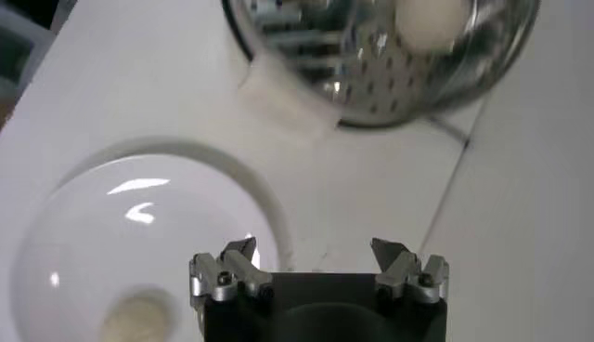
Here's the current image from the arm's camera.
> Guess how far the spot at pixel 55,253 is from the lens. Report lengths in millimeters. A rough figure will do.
376 mm
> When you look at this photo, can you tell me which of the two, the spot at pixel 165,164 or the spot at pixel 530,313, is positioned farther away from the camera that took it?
the spot at pixel 530,313
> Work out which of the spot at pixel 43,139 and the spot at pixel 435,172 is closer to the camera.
the spot at pixel 43,139
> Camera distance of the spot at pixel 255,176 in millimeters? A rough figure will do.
438 mm
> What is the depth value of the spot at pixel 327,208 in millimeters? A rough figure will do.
464 mm
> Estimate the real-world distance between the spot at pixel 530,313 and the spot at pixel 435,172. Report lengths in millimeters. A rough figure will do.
337 mm
